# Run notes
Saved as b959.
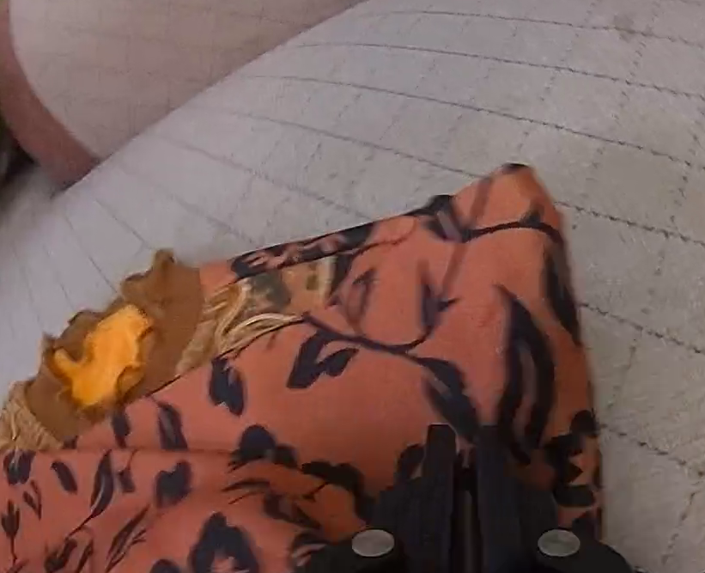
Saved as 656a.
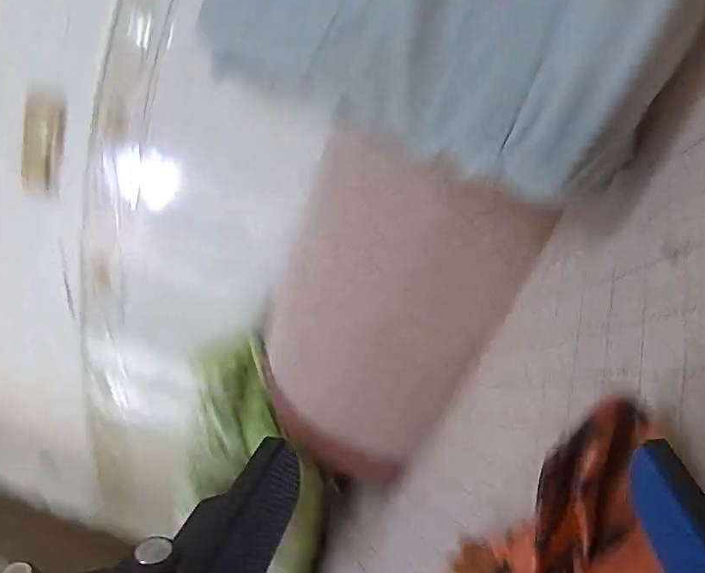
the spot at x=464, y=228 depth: 46.1 cm
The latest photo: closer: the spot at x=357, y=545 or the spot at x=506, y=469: the spot at x=506, y=469
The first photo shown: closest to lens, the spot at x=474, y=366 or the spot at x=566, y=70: the spot at x=474, y=366
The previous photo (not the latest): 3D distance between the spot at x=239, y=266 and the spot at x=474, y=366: 13.4 cm
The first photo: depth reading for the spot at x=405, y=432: 15.3 cm
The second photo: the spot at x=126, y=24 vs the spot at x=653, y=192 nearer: the spot at x=653, y=192
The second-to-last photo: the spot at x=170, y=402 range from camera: 22.0 cm
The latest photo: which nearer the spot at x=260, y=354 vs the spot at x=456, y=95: the spot at x=456, y=95
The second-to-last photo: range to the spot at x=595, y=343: 15.6 cm
